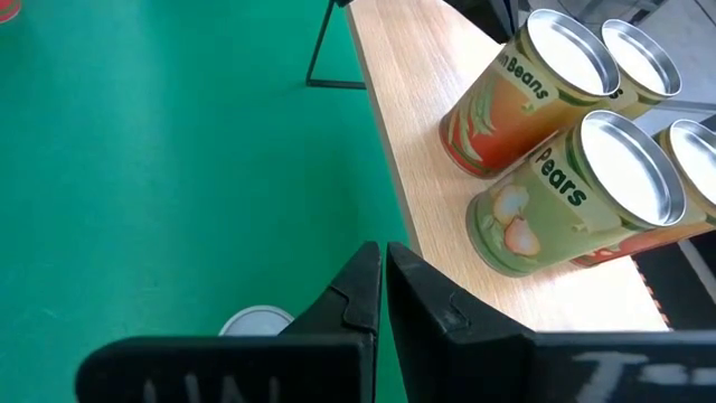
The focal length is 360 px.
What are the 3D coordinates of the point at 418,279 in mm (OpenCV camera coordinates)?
(14, 17, 80)

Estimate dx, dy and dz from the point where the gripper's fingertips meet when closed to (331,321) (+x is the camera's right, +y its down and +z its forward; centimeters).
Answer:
(-1.5, 0.2, -4.6)

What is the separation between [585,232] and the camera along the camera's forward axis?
189mm

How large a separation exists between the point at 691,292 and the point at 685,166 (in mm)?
2205

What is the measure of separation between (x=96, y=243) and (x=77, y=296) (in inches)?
1.72

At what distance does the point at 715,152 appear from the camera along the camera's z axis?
0.220 m

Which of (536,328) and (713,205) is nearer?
(713,205)

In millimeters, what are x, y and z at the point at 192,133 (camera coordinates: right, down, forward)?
(-167, -69, 373)

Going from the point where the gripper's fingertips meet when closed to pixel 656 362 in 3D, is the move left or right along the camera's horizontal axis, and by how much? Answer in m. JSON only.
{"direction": "right", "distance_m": 0.019}

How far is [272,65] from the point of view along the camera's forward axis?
1.465ft

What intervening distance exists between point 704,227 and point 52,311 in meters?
0.439

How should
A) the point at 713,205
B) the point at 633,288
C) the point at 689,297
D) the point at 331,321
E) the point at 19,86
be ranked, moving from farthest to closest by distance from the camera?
1. the point at 689,297
2. the point at 19,86
3. the point at 633,288
4. the point at 713,205
5. the point at 331,321

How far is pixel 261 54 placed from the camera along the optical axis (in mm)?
448

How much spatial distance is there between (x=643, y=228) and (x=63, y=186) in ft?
1.361

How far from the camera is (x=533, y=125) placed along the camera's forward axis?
226mm

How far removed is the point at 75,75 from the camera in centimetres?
35.7

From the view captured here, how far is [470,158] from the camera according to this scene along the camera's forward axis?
0.268 metres

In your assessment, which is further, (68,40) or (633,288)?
(68,40)

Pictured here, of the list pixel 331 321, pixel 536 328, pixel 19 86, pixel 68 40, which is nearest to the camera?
pixel 331 321

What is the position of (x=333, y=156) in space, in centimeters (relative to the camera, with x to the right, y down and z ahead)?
(-2.5, -5.1, 42.0)

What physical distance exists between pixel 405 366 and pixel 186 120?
368 millimetres

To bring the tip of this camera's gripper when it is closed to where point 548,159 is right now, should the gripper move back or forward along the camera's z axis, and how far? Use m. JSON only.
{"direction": "forward", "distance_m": 0.089}

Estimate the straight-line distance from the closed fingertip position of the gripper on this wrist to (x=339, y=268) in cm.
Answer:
26.2

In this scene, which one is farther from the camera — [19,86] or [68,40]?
[68,40]

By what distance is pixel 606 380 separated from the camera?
36 millimetres

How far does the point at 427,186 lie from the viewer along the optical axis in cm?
26.2

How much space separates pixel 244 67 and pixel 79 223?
0.239m
